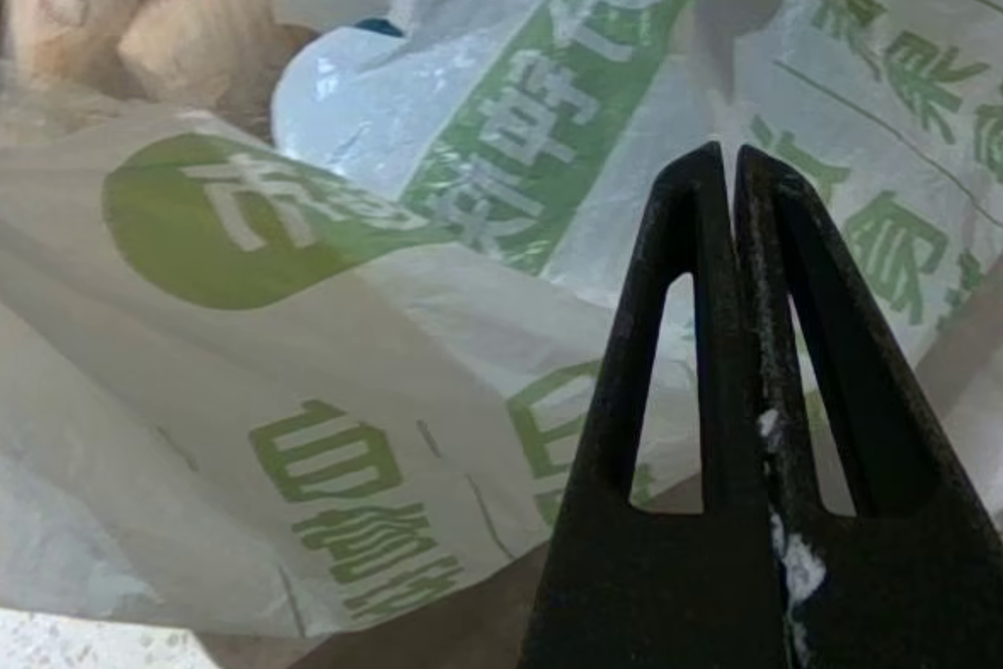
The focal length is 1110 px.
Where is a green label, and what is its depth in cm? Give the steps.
Location: (234, 223)
Edges: (235, 308), (295, 162)
Size in the image = sqrt((295 - 235)**2 + (308 - 162)**2) = 158 px
True size ~ 2.5 cm
Distance from the camera = focal length * true size / size in the image = 1110 * 2.5 / 158 = 17.6 cm
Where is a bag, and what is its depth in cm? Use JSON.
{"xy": [135, 368], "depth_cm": 17.7}
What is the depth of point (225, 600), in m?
0.219
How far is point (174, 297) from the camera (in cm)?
17.1
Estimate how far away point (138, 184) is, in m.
0.168
